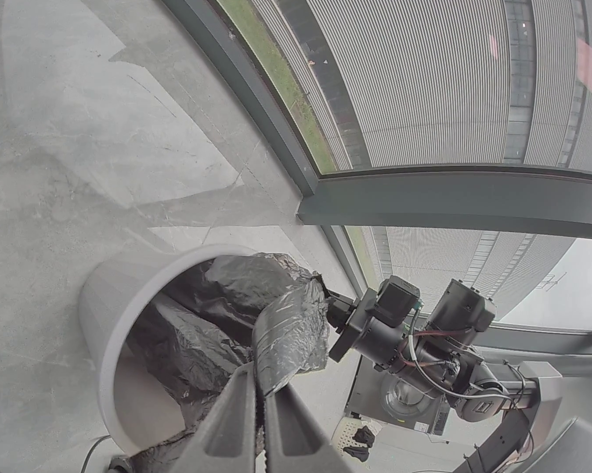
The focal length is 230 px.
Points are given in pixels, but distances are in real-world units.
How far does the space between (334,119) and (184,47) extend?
1.344 ft

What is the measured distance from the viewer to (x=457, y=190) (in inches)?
21.69

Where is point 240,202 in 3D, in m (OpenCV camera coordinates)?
(-0.131, -0.083, 0.525)

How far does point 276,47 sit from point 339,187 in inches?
17.30

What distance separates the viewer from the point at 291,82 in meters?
0.52

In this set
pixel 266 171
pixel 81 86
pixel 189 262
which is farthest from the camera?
pixel 266 171

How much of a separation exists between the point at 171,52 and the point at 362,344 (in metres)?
0.59

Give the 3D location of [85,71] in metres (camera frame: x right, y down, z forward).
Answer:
(-0.312, -0.269, 0.212)

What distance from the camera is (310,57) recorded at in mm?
453

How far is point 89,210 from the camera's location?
245 millimetres

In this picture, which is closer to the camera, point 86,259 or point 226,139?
point 86,259

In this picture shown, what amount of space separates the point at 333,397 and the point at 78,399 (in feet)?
4.93

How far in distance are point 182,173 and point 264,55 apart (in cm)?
36.5

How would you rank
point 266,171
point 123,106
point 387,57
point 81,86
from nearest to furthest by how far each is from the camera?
point 81,86, point 123,106, point 387,57, point 266,171

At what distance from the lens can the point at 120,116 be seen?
0.28 metres

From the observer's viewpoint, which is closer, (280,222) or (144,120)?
(144,120)

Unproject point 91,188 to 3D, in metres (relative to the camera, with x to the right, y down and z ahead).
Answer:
(-0.293, -0.076, 0.246)

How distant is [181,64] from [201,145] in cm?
18.3

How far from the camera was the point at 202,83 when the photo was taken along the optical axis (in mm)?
410

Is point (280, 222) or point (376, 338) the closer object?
point (376, 338)

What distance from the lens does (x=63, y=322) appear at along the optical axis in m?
0.20

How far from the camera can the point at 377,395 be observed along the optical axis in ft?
5.08

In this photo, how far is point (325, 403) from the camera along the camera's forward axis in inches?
46.79
